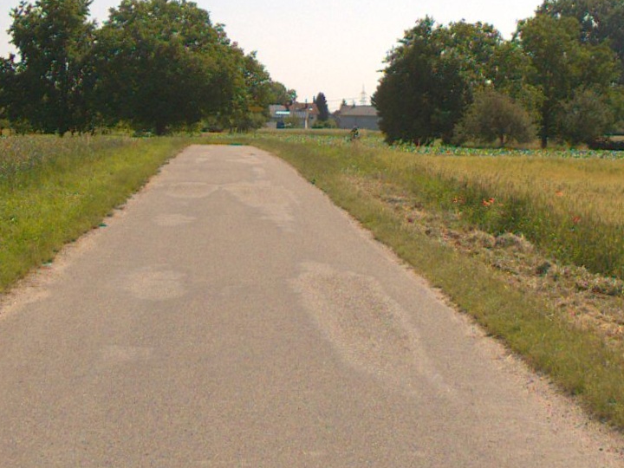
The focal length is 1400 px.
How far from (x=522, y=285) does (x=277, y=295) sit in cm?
221

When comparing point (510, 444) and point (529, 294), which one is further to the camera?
point (529, 294)

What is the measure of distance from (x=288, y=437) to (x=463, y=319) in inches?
176

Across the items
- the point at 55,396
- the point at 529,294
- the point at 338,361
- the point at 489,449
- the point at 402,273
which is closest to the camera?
the point at 489,449

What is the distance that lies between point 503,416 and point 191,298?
468cm

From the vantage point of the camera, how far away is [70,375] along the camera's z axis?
330 inches

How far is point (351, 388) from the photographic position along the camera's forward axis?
8.15 meters

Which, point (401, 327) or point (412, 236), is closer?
point (401, 327)

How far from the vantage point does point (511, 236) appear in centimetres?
1608

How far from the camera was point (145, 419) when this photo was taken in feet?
24.0

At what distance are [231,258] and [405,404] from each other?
24.1 feet

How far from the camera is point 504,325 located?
10.3 meters

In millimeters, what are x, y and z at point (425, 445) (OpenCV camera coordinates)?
(546, 977, 6940)

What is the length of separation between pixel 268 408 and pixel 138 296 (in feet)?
14.9

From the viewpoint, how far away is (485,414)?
762cm

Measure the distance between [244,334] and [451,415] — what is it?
2.66 metres

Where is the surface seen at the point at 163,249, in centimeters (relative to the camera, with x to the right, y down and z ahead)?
(-171, 16, 1602)

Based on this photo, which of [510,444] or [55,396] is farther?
[55,396]

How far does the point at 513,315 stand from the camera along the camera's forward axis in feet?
34.8

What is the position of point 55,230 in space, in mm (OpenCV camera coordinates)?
(-3043, -27, 16514)

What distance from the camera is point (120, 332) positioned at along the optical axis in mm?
10040

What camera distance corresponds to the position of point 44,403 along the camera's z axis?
7.62 meters

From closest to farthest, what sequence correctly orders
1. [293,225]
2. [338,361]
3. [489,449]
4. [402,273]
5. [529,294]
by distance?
[489,449] → [338,361] → [529,294] → [402,273] → [293,225]
